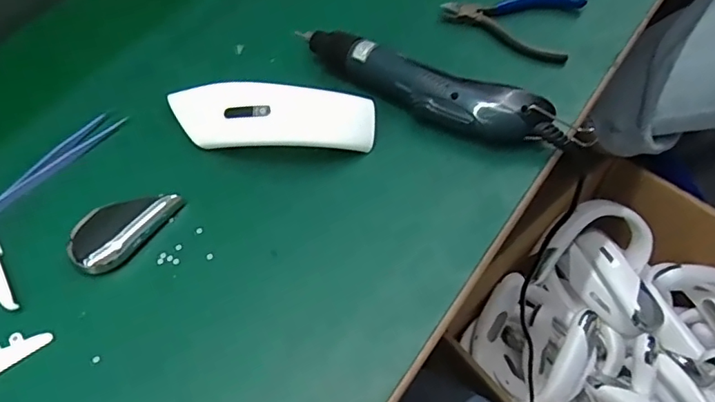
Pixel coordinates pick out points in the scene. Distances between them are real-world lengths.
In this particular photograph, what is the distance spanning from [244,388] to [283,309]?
0.181 ft

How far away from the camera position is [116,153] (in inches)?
16.84

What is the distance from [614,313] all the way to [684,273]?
0.546 feet

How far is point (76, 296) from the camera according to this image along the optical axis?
364mm

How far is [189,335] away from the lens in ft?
1.124

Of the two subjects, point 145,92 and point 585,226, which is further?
point 585,226

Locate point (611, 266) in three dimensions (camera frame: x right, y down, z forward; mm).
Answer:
(439, 114, 916)

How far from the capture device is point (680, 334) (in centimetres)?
86.6

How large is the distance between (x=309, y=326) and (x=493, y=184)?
17.3 cm

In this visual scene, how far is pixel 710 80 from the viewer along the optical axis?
75.5cm

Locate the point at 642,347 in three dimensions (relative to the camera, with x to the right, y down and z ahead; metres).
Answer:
(0.441, 0.226, 0.816)

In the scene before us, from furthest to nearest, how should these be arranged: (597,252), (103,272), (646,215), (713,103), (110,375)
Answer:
(646,215) → (597,252) → (713,103) → (103,272) → (110,375)

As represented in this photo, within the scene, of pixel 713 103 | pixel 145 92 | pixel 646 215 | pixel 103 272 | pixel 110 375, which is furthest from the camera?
pixel 646 215

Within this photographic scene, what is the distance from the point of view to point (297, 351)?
33.3 centimetres

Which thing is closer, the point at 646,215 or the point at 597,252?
the point at 597,252

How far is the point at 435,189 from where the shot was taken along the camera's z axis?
15.79 inches

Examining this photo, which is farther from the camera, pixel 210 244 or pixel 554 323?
pixel 554 323

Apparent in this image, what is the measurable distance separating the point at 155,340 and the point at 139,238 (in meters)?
0.082

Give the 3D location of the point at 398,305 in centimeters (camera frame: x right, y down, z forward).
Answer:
(2.7, 6.8, 34.3)

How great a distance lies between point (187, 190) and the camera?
406 mm

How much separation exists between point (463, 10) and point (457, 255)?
246 mm

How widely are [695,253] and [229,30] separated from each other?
94.8cm

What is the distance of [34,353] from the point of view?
0.343 m
